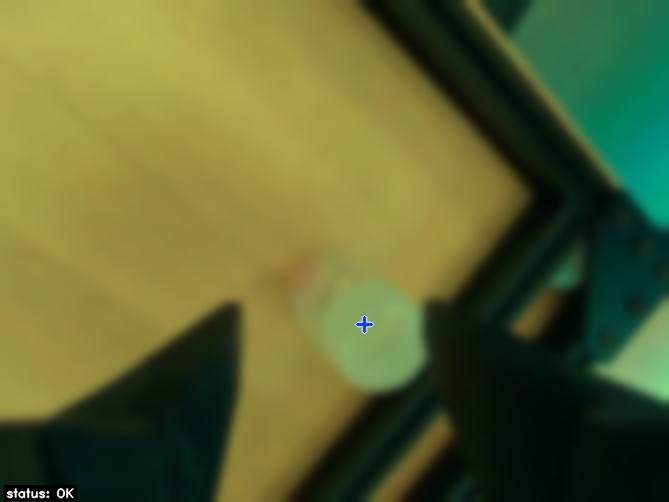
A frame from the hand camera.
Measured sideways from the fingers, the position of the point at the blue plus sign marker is 1.3 centimetres right.
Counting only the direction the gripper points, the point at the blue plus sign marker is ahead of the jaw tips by 2.6 centimetres.
